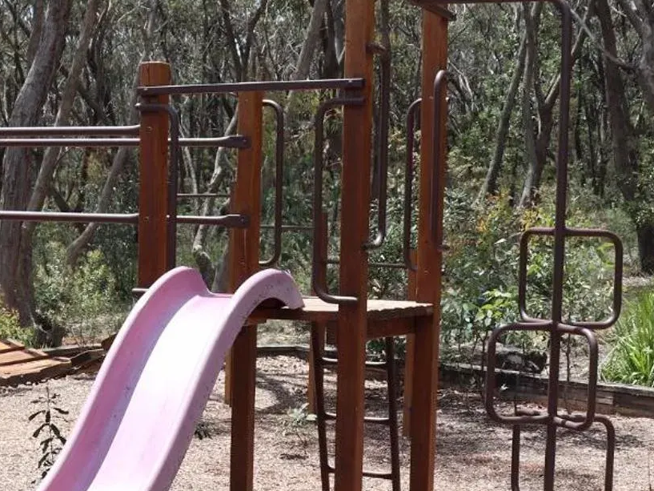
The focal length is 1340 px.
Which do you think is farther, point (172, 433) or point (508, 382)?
point (508, 382)

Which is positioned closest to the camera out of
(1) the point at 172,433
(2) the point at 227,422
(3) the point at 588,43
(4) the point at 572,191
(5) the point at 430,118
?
(1) the point at 172,433

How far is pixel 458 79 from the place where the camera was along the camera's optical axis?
3256 centimetres

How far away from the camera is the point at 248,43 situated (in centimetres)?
2823

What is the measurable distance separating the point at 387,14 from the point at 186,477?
116 inches

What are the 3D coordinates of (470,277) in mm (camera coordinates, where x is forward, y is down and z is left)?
(11448, 271, -1187)

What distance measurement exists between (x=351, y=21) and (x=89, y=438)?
6.44 feet

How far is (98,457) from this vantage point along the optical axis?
463 cm

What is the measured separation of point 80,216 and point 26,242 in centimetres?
865

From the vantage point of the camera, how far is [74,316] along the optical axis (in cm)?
1741

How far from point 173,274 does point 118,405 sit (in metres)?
0.70

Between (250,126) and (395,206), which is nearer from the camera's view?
(250,126)

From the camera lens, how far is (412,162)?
6931mm

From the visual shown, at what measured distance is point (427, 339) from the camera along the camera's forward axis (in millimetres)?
6229

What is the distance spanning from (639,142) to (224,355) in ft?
85.8

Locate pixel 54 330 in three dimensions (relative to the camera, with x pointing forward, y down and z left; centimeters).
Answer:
(1578, 101, 326)

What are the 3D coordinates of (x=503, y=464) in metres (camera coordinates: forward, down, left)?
(8.54, 1.37, -1.09)

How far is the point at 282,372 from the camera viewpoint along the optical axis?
12.6m

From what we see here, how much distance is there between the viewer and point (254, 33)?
31.0 meters

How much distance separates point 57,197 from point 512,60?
11.9m

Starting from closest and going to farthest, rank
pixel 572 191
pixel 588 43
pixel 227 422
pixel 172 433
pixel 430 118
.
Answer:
1. pixel 172 433
2. pixel 430 118
3. pixel 227 422
4. pixel 572 191
5. pixel 588 43

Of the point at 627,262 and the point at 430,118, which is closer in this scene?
the point at 430,118

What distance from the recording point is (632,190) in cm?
2428
